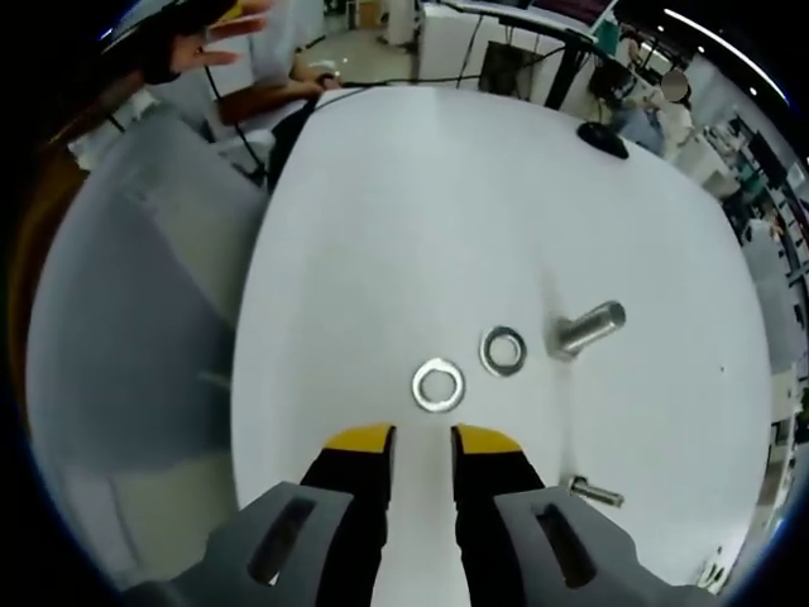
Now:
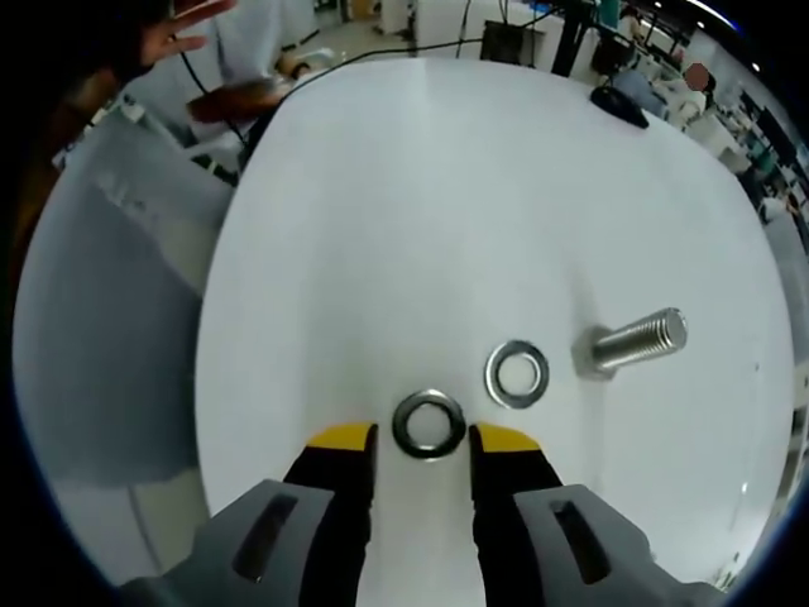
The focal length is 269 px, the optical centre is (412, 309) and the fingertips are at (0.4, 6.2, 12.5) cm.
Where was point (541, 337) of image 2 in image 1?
[520, 323]
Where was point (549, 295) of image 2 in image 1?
[526, 294]
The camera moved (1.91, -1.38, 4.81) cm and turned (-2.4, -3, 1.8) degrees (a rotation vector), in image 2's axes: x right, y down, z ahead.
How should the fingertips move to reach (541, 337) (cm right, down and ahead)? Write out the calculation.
Same point in image 1: (520, 323)
Lens distortion: small
With the camera's turn undone = (520, 323) rotated by (2.4, 3, -1.8) degrees = (537, 308)
Disparity in y = 308 - 337 = -29 px
Pixels from centre = 308 - 309 = -1 px
Depth = (focal length * move down - pixels from centre * move ahead) / disparity = (269 * (-1.38) - (-1) * 4.81) / (-29) = (-371.22 - (-4.81)) / (-29) = -366.41 / (-29) = 12.6 cm
Right of the camera ≈ 6.6 cm
Down from the camera ≈ 1.4 cm
From the fingertips = (right, down, depth) - fingertips = (6.6, 1.4, 12.6) - (0.4, 6.2, 12.5) = (6.2, -4.8, 0.1) cm
Between the fingers? no
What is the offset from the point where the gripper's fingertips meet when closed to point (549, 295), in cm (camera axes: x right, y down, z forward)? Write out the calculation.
Same point in image 1: (526, 294)
Lens distortion: small
With the camera's turn undone = (526, 294) rotated by (2.4, 3, -1.8) degrees = (543, 278)
Disparity in y = 278 - 295 = -17 px
Pixels from centre = 278 - 309 = -31 px
Depth = (focal length * move down - pixels from centre * move ahead) / disparity = (269 * (-1.38) - (-31) * 4.81) / (-17) = (-371.22 - (-149.11)) / (-17) = -222.11 / (-17) = 13.1 cm
Right of the camera ≈ 7.3 cm
Down from the camera ≈ -0.8 cm
From the fingertips = (right, down, depth) - fingertips = (7.3, -0.8, 13.1) - (0.4, 6.2, 12.5) = (6.9, -7.0, 0.6) cm
Between the fingers? no
